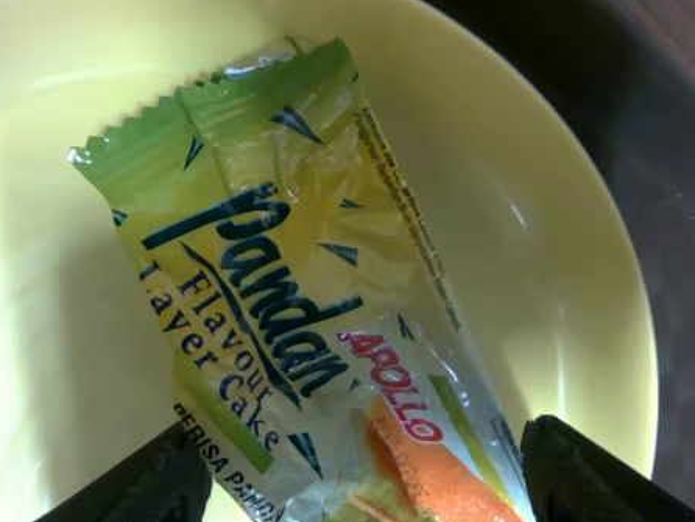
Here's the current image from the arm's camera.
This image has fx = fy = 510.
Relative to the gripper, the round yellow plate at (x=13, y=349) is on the left.
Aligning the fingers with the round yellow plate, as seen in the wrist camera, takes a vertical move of 2.2 cm up.
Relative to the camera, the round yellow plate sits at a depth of 8.5 cm.
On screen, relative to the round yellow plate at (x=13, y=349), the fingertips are lower.
